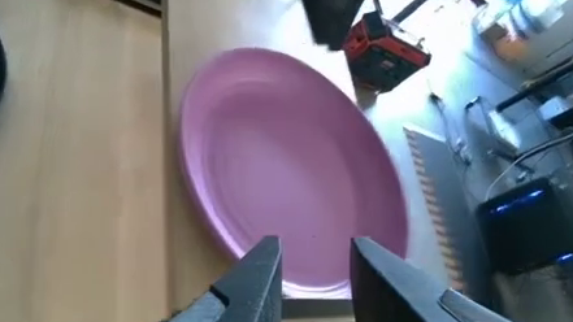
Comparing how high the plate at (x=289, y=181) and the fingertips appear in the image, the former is higher.
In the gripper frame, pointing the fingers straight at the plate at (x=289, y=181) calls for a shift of 0.6 cm left and 5.2 cm down.
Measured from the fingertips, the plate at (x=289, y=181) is 19.8 cm away.
